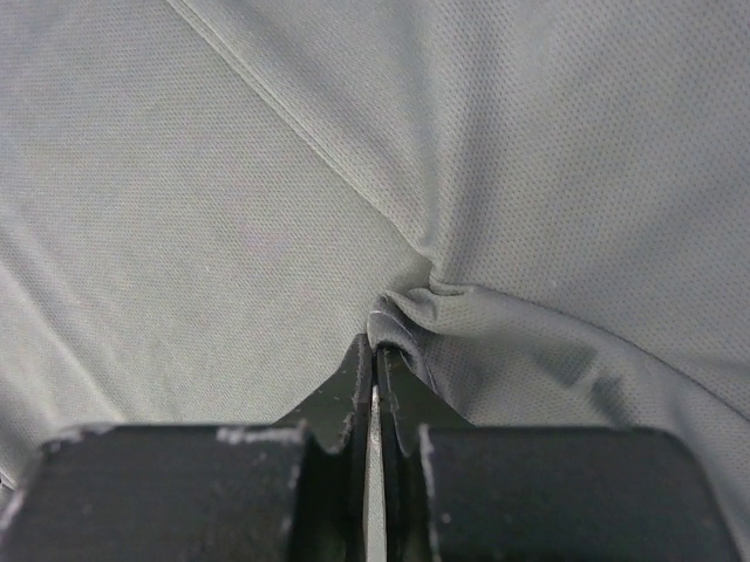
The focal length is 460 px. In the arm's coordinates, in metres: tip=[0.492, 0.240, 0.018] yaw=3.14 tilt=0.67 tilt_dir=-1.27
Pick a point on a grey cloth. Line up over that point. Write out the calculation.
Grey cloth: pixel (227, 170)
Going straight down, the gripper lands at: (378, 339)
Error right in the image ≈ -0.050 m
Error up in the image ≈ 0.057 m
Image right, in the arm's axes = (cos(yaw), sin(yaw)) = (cos(3.14), sin(3.14)) = (-1.000, 0.002)
Image up, in the arm's axes = (-sin(yaw), cos(yaw)) = (-0.002, -1.000)
Move = error right × image right + error up × image up = -0.050 × (-1.000, 0.002) + 0.057 × (-0.002, -1.000) = (0.050, -0.057) m
Target = tip + move = (0.492, 0.240) + (0.050, -0.057) = (0.542, 0.183) m
Distance to move = √(0.050² + (-0.057)²) = 0.076 m
Lined up to begin with (within 0.02 m)? 0.076 ≥ 0.02, so no
